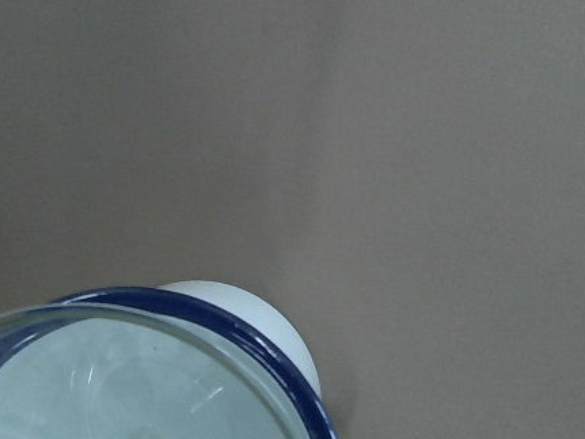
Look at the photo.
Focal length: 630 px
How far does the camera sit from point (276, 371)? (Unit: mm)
182 mm
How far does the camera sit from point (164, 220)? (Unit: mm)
260 mm
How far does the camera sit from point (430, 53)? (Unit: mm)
256 mm
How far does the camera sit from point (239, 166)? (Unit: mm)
259 mm
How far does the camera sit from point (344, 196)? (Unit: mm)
257 mm
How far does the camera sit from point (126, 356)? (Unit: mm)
181 mm
